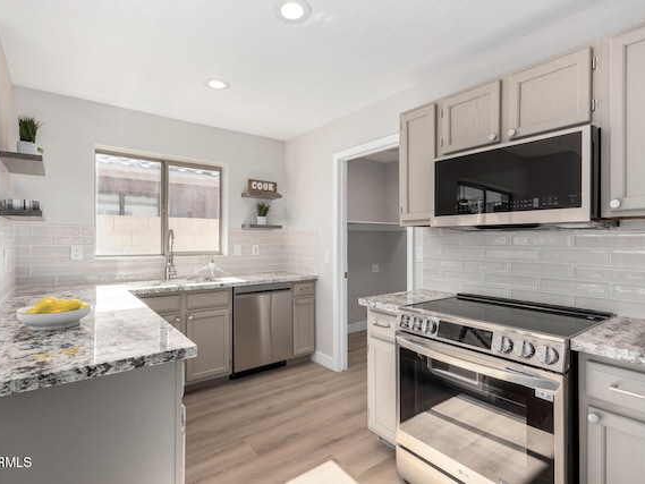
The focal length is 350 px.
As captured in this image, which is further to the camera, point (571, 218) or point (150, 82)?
point (150, 82)

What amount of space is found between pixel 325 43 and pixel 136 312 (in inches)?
75.6

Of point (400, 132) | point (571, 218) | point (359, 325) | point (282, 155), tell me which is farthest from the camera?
point (359, 325)

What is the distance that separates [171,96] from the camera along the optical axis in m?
2.94

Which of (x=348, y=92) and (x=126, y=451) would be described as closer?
(x=126, y=451)

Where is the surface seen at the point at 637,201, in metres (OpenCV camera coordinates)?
(1.33, -0.17, 1.51)

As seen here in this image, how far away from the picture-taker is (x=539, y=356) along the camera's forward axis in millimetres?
1414

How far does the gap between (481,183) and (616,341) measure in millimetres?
957

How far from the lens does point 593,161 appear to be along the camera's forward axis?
161cm

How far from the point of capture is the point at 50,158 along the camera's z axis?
2.83 metres

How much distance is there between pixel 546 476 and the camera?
4.55ft

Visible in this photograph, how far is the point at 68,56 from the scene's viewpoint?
2.27 metres

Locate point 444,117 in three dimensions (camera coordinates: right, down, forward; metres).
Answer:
(0.77, -0.78, 2.21)

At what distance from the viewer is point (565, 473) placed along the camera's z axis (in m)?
1.35

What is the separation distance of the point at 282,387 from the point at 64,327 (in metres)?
2.09

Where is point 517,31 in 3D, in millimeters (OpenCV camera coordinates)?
(1151, -1247, 2085)

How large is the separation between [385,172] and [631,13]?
11.8 feet

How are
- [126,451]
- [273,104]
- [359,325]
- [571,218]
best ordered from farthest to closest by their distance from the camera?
[359,325] → [273,104] → [571,218] → [126,451]

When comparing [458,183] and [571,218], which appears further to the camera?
[458,183]

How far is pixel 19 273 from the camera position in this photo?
2.68m

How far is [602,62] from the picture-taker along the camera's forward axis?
1620mm

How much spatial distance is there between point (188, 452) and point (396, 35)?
286 cm

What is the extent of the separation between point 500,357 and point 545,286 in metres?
0.77
